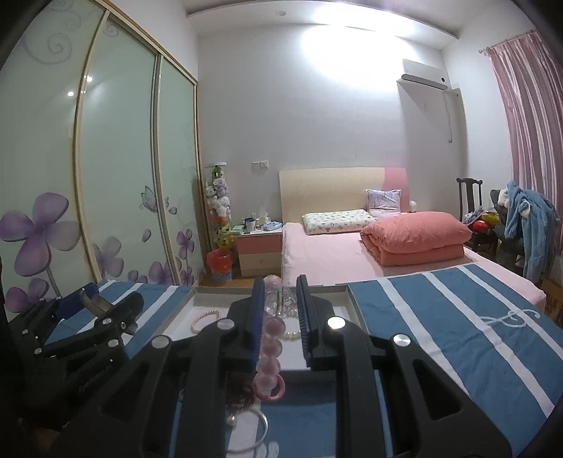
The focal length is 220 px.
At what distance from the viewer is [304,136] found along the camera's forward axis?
7.089 feet

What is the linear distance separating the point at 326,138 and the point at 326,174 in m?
0.41

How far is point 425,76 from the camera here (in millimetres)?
1742

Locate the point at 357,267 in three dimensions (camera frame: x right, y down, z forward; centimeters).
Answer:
(45.6, 22.2, 121.8)

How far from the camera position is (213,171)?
6.925 ft

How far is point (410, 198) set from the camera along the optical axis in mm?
2255

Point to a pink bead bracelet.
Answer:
[269, 352]

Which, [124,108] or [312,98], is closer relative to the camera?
[124,108]

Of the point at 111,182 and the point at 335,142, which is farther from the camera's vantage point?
the point at 335,142

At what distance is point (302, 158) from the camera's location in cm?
221.3

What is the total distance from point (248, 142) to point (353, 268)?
5.631 feet

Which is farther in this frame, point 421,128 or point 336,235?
point 421,128

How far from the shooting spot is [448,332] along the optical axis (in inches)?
9.69

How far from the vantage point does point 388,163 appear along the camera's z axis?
2.18 meters

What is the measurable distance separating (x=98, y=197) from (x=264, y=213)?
65.05 inches

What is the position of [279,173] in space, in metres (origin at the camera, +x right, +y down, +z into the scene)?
(-0.007, -0.595, 2.224)

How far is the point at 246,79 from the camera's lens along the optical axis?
79.31 inches

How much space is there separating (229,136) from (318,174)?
1057mm
